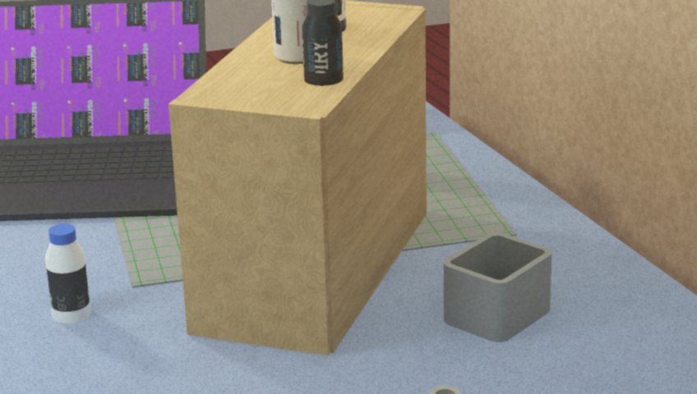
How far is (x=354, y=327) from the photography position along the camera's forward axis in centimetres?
177.8

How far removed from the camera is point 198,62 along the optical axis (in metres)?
2.268

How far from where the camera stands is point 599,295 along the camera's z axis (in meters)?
1.832

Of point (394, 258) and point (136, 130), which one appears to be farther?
point (136, 130)

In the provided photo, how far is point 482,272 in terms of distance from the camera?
181.6 centimetres

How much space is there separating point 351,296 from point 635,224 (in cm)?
66.5

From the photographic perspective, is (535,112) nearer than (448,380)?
No

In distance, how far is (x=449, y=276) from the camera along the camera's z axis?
5.742 ft

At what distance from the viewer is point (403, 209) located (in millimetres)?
1928

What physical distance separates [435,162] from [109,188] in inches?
17.63

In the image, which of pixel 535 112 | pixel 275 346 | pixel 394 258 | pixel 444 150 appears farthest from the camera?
pixel 535 112

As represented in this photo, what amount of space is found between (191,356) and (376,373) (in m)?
0.207

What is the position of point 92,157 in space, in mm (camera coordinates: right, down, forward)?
(-358, -56, 2205)

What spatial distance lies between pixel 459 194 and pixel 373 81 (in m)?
0.378

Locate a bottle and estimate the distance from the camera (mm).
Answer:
(322, 44), 1670 mm

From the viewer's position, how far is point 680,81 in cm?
210.5

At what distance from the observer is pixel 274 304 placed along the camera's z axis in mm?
1712

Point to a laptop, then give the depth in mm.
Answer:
[93,104], 2260 mm

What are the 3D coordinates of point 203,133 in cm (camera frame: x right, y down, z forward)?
(-15.2, -6.7, 165.3)
